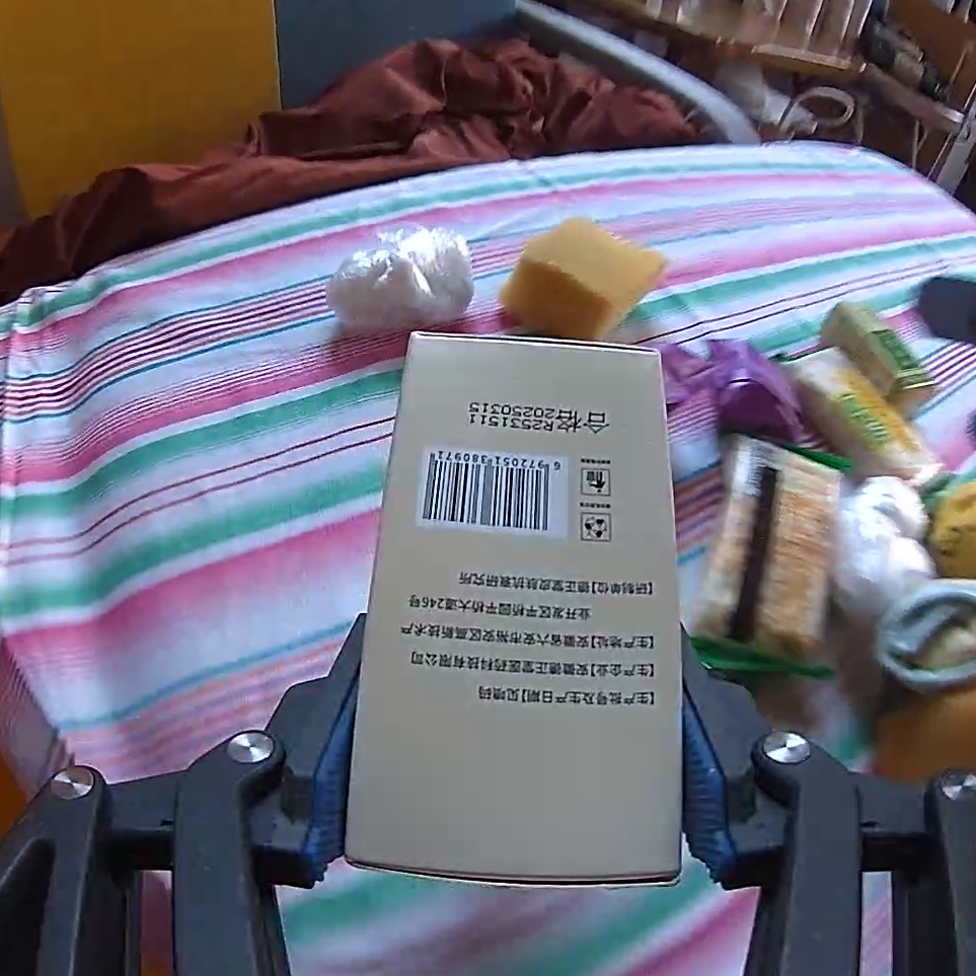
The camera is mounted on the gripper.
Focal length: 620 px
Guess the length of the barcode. 24 mm.
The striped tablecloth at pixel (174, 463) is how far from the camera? 224 mm.
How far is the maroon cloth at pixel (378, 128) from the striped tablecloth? 362 mm.
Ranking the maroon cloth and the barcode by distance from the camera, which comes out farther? The maroon cloth.
